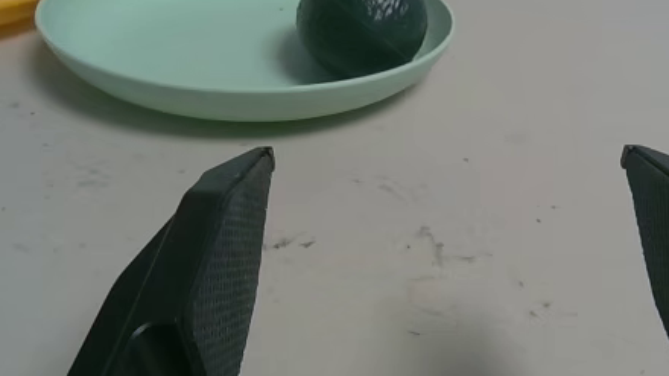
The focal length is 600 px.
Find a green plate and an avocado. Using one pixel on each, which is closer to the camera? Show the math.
Green plate: at (175, 32), depth ≈ 29.7 cm
Avocado: at (362, 17), depth ≈ 24.8 cm
Compare the depths: 24.8 < 29.7
Closer: avocado
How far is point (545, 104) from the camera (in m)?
0.281
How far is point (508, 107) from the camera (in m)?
0.275
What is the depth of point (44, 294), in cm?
15.5
